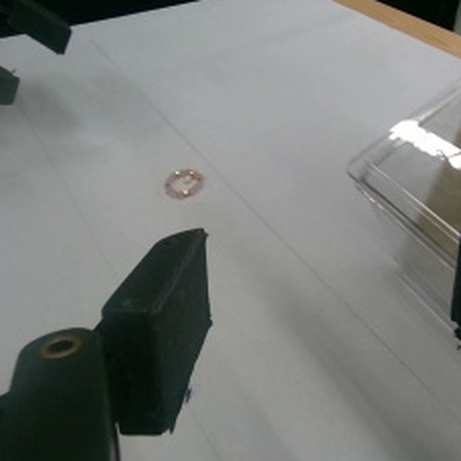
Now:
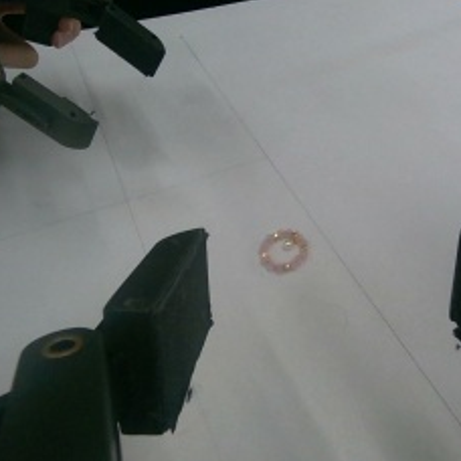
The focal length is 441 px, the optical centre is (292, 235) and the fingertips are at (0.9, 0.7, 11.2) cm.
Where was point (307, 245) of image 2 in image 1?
[202, 177]
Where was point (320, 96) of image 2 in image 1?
[213, 77]
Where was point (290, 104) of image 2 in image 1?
[188, 84]
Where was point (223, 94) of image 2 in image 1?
[131, 79]
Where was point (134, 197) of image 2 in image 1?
[58, 158]
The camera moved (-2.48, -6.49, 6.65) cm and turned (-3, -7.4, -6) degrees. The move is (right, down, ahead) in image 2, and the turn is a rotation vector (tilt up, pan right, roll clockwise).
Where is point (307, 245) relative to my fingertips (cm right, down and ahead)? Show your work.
Match in image 1: (202, 177)
Lens distortion: small
With the camera's turn undone = (202, 177) rotated by (3, 7.4, 6) degrees = (267, 148)
Parallax in y = 148 - 245 = -97 px
Pixels from centre = 148 - 235 = -87 px
Depth = (focal length · move down - pixels from centre · move ahead) / parallax = (441 · (-6.49) - (-87) · 6.65) / (-97) = (-2862.09 - (-578.55)) / (-97) = -2283.54 / (-97) = 23.5 cm
Right of the camera = (x - centre x) · depth / focal length = (307 - 292) · 23.5 / 441 = 0.8 cm
Down from the camera = (y - centre y) · depth / focal length = (245 - 235) · 23.5 / 441 = 0.5 cm
Offset = (right, down, depth) - fingertips = (0.8, 0.5, 23.5) - (0.9, 0.7, 11.2) = (-0.1, -0.2, 12.3) cm
If I closed now, would that point be between the fingertips? no
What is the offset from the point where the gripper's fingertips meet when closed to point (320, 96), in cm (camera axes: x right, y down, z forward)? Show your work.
Match in image 1: (213, 77)
Lens distortion: small
With the camera's turn undone = (213, 77) rotated by (3, 7.4, 6) degrees = (288, 48)
Parallax in y = 48 - 96 = -48 px
Pixels from centre = 48 - 235 = -187 px
Depth = (focal length · move down - pixels from centre · move ahead) / parallax = (441 · (-6.49) - (-187) · 6.65) / (-48) = (-2862.09 - (-1243.55)) / (-48) = -1618.54 / (-48) = 33.7 cm
Right of the camera ≈ 2.2 cm
Down from the camera ≈ -10.8 cm
Offset = (right, down, depth) - fingertips = (2.2, -10.8, 33.7) - (0.9, 0.7, 11.2) = (1.3, -11.5, 22.5) cm
If I closed now, would that point be between the fingertips? no
